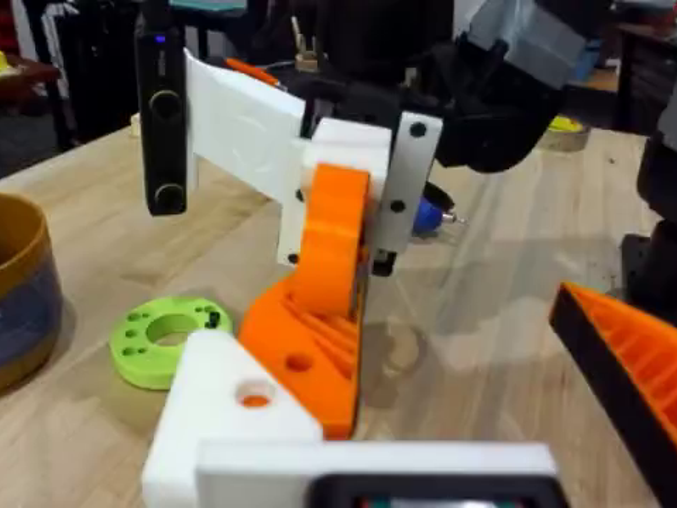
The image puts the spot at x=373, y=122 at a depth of 23 cm.
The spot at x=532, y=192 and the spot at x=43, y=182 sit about 61 cm from each other.
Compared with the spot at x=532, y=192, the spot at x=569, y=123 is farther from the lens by 16 cm.
